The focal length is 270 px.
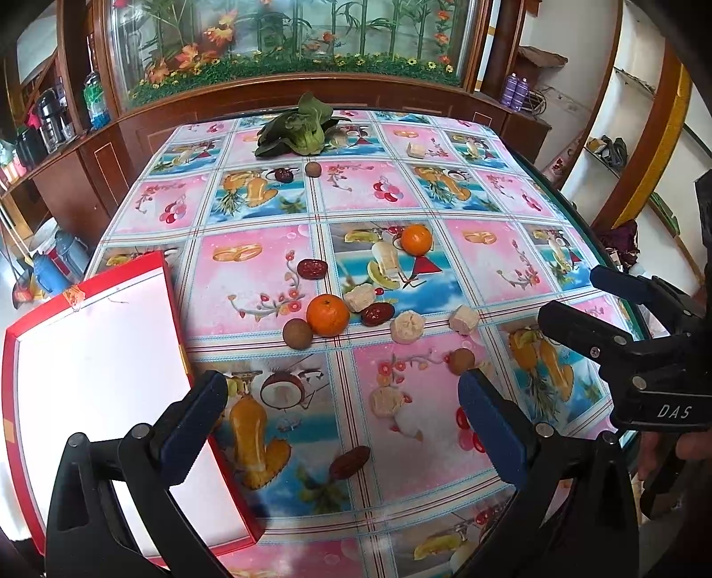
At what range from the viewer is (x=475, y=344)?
0.744 ft

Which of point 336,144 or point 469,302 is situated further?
point 336,144

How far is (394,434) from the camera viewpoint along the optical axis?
18.0 cm

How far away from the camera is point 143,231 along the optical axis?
0.913 feet

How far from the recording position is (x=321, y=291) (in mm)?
250

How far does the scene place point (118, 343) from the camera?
0.612ft

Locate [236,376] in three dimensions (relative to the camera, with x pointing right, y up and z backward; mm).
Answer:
(-84, -67, -197)

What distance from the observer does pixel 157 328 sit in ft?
0.672

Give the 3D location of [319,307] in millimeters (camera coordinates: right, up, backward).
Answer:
(-17, -12, -206)

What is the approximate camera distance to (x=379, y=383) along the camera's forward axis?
0.203 m

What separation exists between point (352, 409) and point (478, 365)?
11.8cm

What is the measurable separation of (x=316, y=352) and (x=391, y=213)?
0.196m

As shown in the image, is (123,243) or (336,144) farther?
(336,144)

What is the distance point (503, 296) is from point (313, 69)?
125.7 centimetres

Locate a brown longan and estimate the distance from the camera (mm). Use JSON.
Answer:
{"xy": [298, 334], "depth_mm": 201}

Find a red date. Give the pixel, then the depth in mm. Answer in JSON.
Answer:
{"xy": [377, 313], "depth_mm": 224}

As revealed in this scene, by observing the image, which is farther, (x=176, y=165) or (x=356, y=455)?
(x=176, y=165)

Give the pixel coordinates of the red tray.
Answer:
(26, 337)

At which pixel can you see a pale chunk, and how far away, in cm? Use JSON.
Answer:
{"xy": [386, 401], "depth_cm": 18.1}

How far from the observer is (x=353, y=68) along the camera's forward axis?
96.3 centimetres

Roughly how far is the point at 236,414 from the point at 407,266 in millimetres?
210
